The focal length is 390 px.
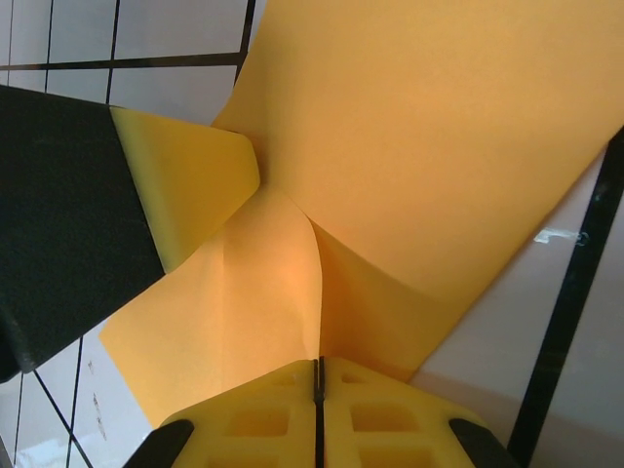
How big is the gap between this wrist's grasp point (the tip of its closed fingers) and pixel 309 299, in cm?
2.0

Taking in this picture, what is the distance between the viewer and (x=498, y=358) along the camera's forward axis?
71 mm

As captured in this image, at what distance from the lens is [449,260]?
0.253 ft

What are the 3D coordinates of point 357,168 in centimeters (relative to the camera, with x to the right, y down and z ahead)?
(1.1, -1.7, 9.2)

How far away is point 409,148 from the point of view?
83mm

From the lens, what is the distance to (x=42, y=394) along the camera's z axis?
250 millimetres

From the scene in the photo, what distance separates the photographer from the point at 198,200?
8.8cm

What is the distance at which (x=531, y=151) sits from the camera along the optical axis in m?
0.068

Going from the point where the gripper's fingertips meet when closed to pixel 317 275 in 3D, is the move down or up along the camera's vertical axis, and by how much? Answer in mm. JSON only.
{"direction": "up", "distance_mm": 25}

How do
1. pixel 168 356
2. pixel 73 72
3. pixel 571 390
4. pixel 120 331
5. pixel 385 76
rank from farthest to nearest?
pixel 73 72 → pixel 120 331 → pixel 168 356 → pixel 385 76 → pixel 571 390

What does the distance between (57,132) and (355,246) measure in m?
0.065

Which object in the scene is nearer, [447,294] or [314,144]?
[447,294]

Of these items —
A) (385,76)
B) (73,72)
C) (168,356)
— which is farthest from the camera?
(73,72)

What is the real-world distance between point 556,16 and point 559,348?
0.057 metres

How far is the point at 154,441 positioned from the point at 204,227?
0.151 feet

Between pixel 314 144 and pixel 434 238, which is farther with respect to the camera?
pixel 314 144

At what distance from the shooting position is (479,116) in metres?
0.074

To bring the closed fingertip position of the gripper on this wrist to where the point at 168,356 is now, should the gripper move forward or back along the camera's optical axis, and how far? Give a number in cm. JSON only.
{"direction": "forward", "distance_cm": 5.4}

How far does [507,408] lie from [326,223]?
0.055m

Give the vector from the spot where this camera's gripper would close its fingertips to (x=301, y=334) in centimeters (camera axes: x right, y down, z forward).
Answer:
(-0.5, -0.9, 0.9)

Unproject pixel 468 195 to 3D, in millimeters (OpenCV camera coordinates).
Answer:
(31, -8, 75)

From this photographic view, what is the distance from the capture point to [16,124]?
0.067 meters

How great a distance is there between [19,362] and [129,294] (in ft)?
0.083

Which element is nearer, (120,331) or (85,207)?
(85,207)

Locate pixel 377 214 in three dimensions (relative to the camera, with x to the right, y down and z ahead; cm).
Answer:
(1.5, -0.6, 8.8)

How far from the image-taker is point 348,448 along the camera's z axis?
0.056m
